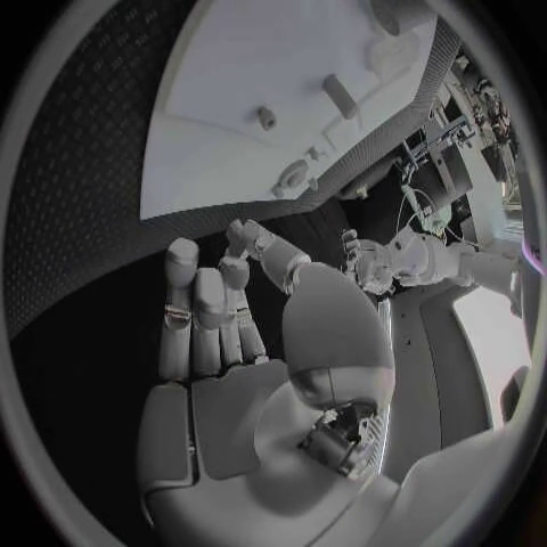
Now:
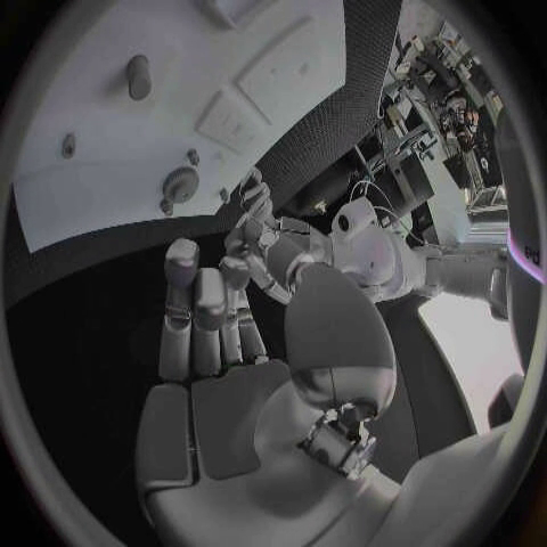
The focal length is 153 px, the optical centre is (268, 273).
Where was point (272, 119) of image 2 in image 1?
[364, 126]
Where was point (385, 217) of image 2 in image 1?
[427, 206]
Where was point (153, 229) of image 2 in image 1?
[252, 209]
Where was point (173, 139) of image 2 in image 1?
[307, 136]
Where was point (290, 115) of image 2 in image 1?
[373, 124]
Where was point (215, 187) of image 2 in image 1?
[310, 176]
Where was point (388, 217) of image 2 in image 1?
[429, 206]
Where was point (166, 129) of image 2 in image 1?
[308, 128]
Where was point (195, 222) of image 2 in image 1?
[280, 205]
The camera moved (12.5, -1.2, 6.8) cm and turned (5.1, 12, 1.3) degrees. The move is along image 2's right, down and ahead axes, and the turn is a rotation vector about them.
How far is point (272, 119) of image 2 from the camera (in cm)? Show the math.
In image 1: (364, 126)
Lens distortion: too large to triangulate
Estimated depth ≈ 19.9 cm
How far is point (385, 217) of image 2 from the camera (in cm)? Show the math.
In image 1: (427, 206)
Lens distortion: too large to triangulate
Estimated depth ≈ 94.8 cm
